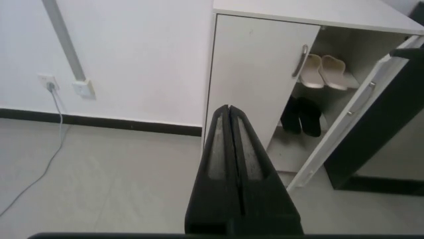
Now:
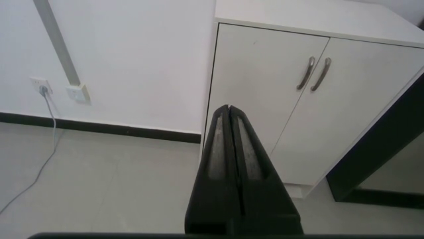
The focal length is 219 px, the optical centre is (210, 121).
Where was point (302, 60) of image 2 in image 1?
[295, 49]
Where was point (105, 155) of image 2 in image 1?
[110, 148]
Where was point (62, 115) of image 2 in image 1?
[68, 110]
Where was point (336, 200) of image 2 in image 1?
[334, 188]
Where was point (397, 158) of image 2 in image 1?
[392, 144]
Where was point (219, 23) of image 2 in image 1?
[217, 14]
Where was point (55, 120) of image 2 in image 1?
[62, 116]
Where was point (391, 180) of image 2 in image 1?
[387, 167]
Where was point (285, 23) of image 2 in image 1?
[279, 13]
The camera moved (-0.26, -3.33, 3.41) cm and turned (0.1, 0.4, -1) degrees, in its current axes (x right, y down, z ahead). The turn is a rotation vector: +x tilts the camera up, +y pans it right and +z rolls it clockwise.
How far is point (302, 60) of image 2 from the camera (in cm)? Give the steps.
Match in image 1: (295, 49)
Lens distortion: small
Without the rotation = (295, 49) rotated by (-0.1, -0.4, 1) degrees = (294, 51)
Disparity in y = 51 − 60 = -9 px, too small to triangulate
Estimated depth ≈ 48.7 cm
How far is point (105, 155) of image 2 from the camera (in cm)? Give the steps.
Match in image 1: (110, 148)
Lens distortion: small
Without the rotation = (110, 148) rotated by (-0.1, -0.4, 1) degrees = (108, 147)
Disparity in y = 147 − 155 = -8 px, too small to triangulate
Estimated depth ≈ 103.0 cm
